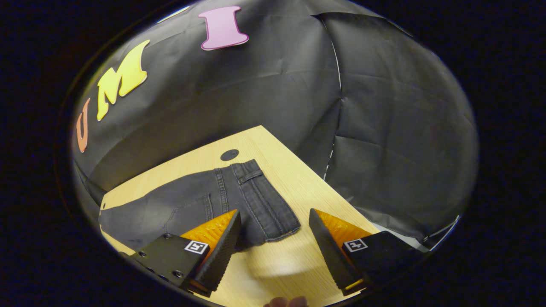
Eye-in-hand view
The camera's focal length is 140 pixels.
Any idea how far the waist at pixel x=264, y=200 is from the spot at pixel x=325, y=208, in centimeters? Round it. Answer: 9 cm
Find the real distance, not the image one, between the spot at pixel x=175, y=169 and the spot at pixel x=282, y=257. Give it in centimeters. Round it. Answer: 39 cm
the spot at pixel x=282, y=257 vs the waist at pixel x=264, y=200, which is further away Answer: The waist at pixel x=264, y=200
Find the distance between the spot at pixel x=245, y=100 and the spot at pixel x=308, y=115. Give it in centimeters. Round it. Answer: 26 cm
Nearer to camera: the spot at pixel x=325, y=208, or the spot at pixel x=234, y=104? Answer: The spot at pixel x=325, y=208
Quick one: the spot at pixel x=175, y=169 or the spot at pixel x=245, y=100, which is farther out from the camera? Answer: The spot at pixel x=245, y=100
